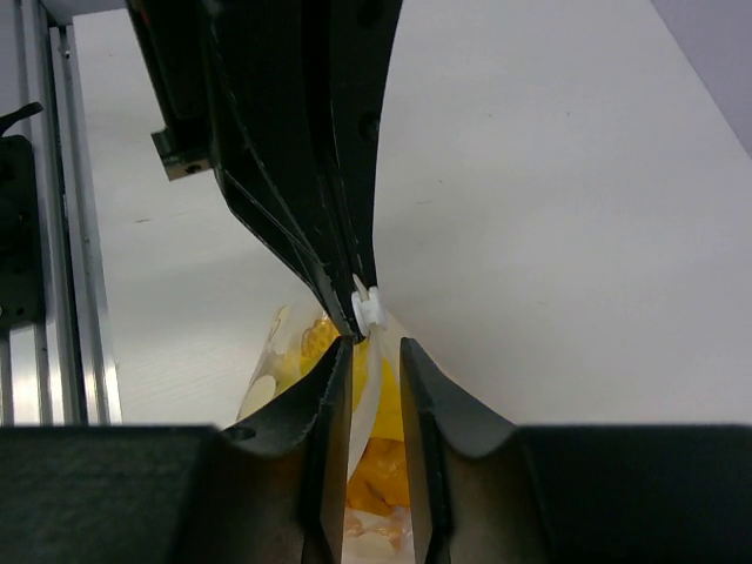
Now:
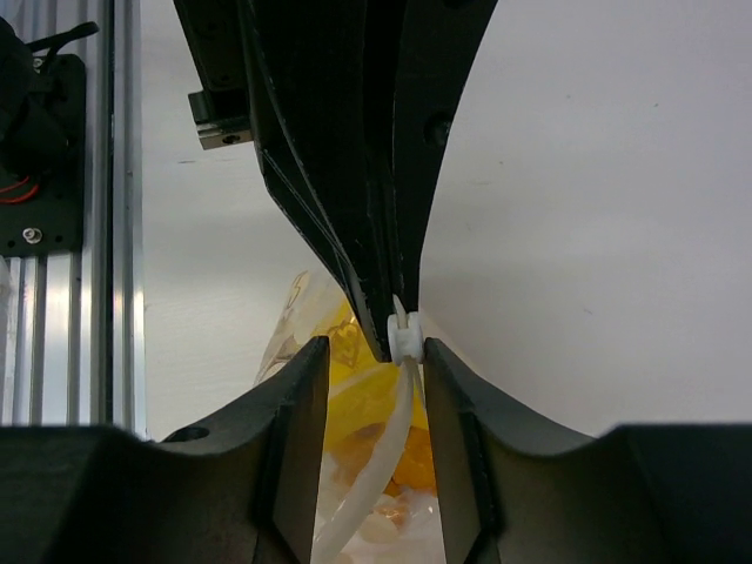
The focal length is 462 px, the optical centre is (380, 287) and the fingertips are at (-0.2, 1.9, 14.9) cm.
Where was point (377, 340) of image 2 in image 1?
[345, 321]
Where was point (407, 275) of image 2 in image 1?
[363, 255]
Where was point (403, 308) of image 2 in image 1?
[363, 284]
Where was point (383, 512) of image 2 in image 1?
[379, 532]
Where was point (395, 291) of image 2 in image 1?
[354, 271]
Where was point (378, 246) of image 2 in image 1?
[331, 234]
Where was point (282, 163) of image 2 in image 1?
[242, 180]
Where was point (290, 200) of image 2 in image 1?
[252, 212]
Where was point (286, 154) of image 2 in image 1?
[245, 169]
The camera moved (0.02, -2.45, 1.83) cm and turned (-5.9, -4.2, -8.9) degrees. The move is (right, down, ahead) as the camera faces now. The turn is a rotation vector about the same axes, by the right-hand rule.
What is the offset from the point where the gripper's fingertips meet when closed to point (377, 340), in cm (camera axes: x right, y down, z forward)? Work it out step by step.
Match in image 1: (345, 321)
Lens distortion: small
Corrected for the turn = (345, 321) rotated by (5.9, 4.2, 8.9) degrees = (378, 270)
Disparity in y = 270 − 340 = -70 px
Pixels from centre = 270 − 287 = -17 px
Depth = (focal length × move down − pixels from centre × move ahead) ÷ disparity = (462 × (-2.45) − (-17) × 1.83) ÷ (-70) = (-1131.9 − (-31.11)) ÷ (-70) = -1100.79 ÷ (-70) = 15.7 cm
Right of the camera = (x − centre x) × depth ÷ focal length = (377 − 380) × 15.7 ÷ 462 = -0.1 cm
Down from the camera = (y − centre y) × depth ÷ focal length = (340 − 287) × 15.7 ÷ 462 = 1.8 cm
Offset = (right, down, depth) − fingertips = (-0.1, 1.8, 15.7) − (-0.2, 1.9, 14.9) = (0.1, -0.1, 0.8) cm
If I closed now, would that point be between the fingertips? maybe
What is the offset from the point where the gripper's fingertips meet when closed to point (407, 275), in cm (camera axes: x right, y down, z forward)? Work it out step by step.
Match in image 1: (363, 255)
Lens distortion: small
Corrected for the turn = (363, 255) rotated by (5.9, 4.2, 8.9) degrees = (406, 207)
Disparity in y = 207 − 275 = -68 px
Pixels from centre = 207 − 287 = -80 px
Depth = (focal length × move down − pixels from centre × move ahead) ÷ disparity = (462 × (-2.45) − (-80) × 1.83) ÷ (-68) = (-1131.9 − (-146.4)) ÷ (-68) = -985.5 ÷ (-68) = 14.5 cm
Right of the camera = (x − centre x) × depth ÷ focal length = (407 − 380) × 14.5 ÷ 462 = 0.8 cm
Down from the camera = (y − centre y) × depth ÷ focal length = (275 − 287) × 14.5 ÷ 462 = -0.4 cm
Offset = (right, down, depth) − fingertips = (0.8, -0.4, 14.5) − (-0.2, 1.9, 14.9) = (1.0, -2.3, -0.4) cm
If I closed now, would that point be between the fingertips? maybe
